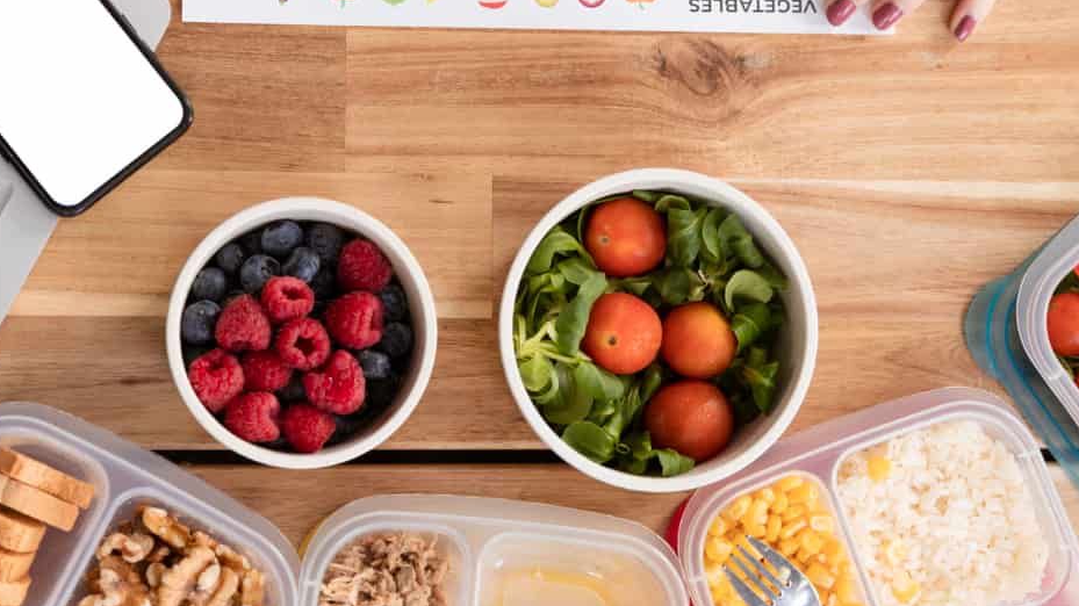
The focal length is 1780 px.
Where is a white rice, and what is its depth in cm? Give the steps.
Pixel: (942, 524)
Opposite edges: (862, 449), (1019, 600)
Span in the image = √((1019 - 862)² + (600 - 449)²) = 218 px
Real span ≈ 9.5 cm
Depth = focal length × real span / span in the image = 1780 × 9.5 / 218 = 77.6 cm
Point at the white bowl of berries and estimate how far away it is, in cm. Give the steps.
Pixel: (300, 334)
Opposite edges: (237, 453), (366, 213)
Span in the image = √((366 - 237)² + (453 - 213)²) = 272 px
Real span ≈ 11.2 cm
Depth = focal length × real span / span in the image = 1780 × 11.2 / 272 = 73.3 cm
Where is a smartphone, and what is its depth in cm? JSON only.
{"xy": [19, 30], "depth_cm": 73.7}
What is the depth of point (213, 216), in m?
0.758
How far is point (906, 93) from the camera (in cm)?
79.6
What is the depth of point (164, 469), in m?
0.745
